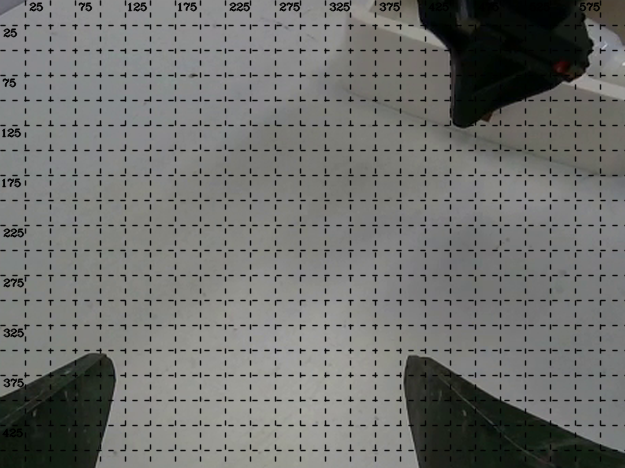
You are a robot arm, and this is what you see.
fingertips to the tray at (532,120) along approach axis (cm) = 31.5
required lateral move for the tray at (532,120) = right
